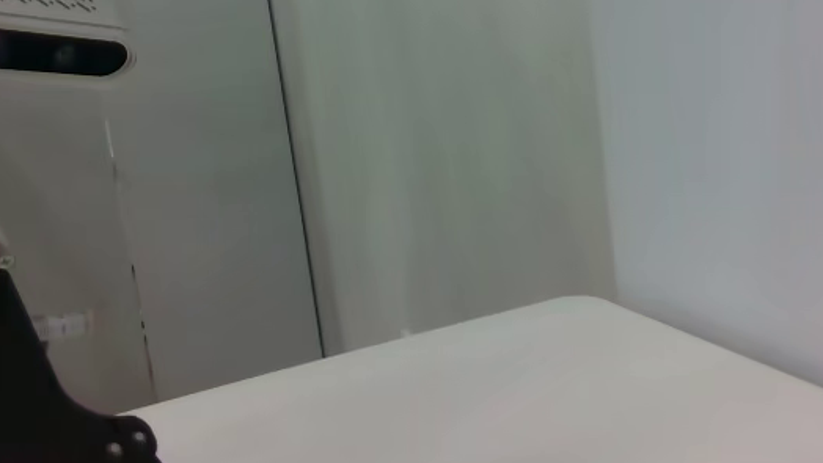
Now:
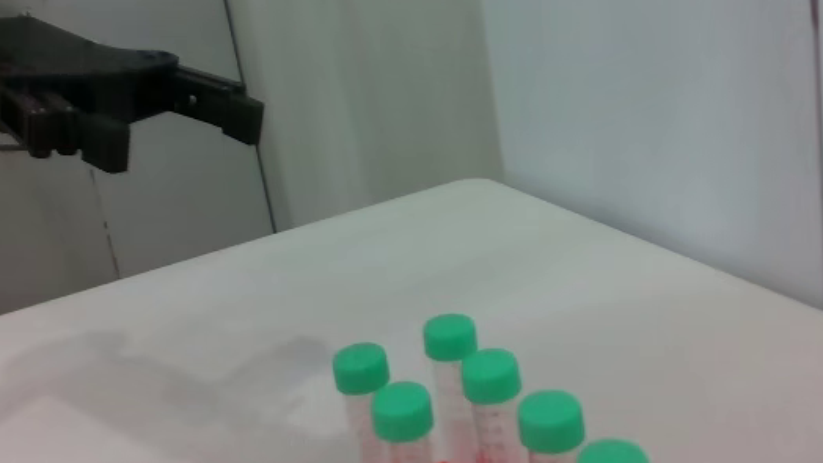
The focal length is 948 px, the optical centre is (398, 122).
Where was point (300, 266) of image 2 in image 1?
[371, 401]
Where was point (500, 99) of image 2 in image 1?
[614, 199]
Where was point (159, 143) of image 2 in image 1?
[203, 236]
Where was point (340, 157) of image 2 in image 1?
[399, 258]
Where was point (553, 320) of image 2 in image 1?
out of view
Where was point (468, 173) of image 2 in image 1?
[553, 283]
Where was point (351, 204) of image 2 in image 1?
[410, 312]
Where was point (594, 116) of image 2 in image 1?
[749, 225]
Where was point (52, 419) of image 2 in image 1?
out of view
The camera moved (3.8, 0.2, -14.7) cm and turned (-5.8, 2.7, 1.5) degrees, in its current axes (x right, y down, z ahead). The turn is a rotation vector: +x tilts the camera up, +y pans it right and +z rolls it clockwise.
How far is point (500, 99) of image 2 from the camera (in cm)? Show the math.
Match in image 1: (614, 199)
Lens distortion: small
With the camera's turn undone = (614, 199) rotated by (5.8, -2.7, -1.5) degrees = (568, 98)
Disparity in x = 568 - 500 = 68 px
Pixels from centre = 568 - 398 = 170 px
Depth = (focal length * move right - pixels from centre * move ahead) / disparity = (948 * 3.8 - 170 * (-14.7)) / 68 = (3602.4 - (-2499)) / 68 = 6101.4 / 68 = 89.7 cm
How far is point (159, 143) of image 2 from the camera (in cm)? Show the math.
Match in image 1: (203, 236)
Lens distortion: small
With the camera's turn undone = (203, 236) rotated by (5.8, -2.7, -1.5) degrees = (159, 146)
Disparity in y = 146 - 143 = 3 px, too small to triangulate
Depth ≈ 220.2 cm
